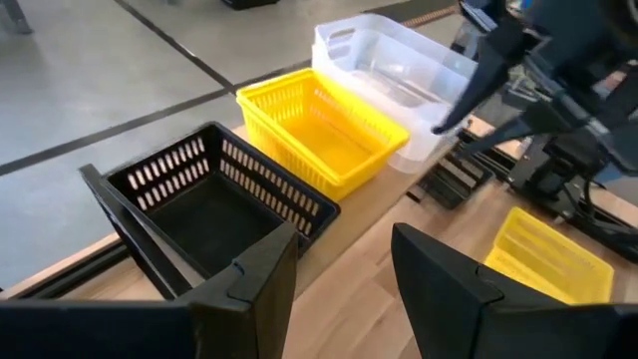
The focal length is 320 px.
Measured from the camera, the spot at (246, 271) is 7 cm away.
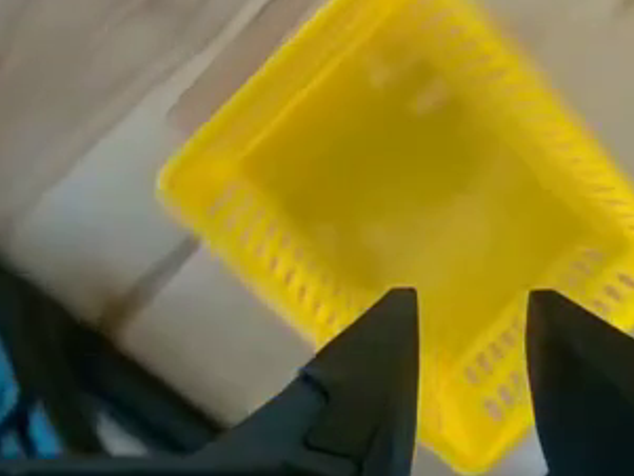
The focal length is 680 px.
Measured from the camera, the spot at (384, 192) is 29 cm away.
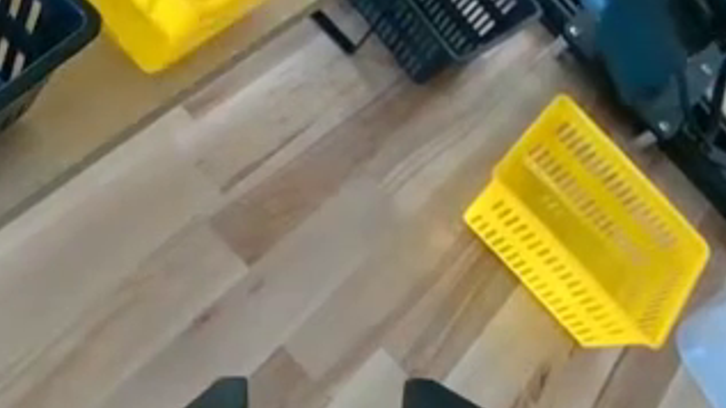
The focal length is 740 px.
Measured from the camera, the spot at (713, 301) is 62 cm away.
